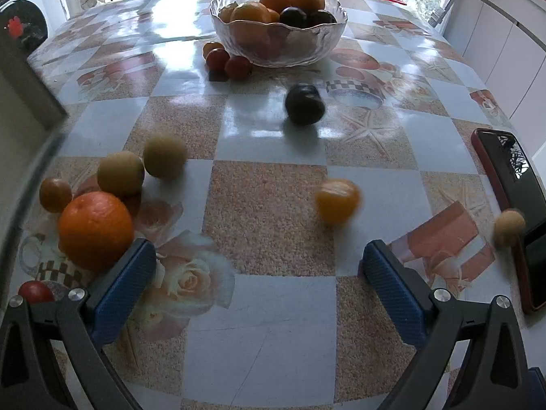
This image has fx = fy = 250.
Q: To move the big orange located at column 95, row 229 off the picture by the shortest route, should it be slid right or left?
A: left
Q: A puck slides from the small orange fruit located at column 55, row 193 horizontally toward the left border of the image. Will it go over the image's central vertical line?
A: no
Q: If the blurred mandarin located at column 337, row 200 were slid straight toward the big orange located at column 95, row 229, would it move right or left across the image?
A: left
Q: Which side of the small orange fruit located at column 55, row 193, right or left in the camera view, faces away from the dark plum?
A: left
Q: Would the camera flash's light be stronger by the time it reached the dark plum than at the big orange located at column 95, row 229?
A: no
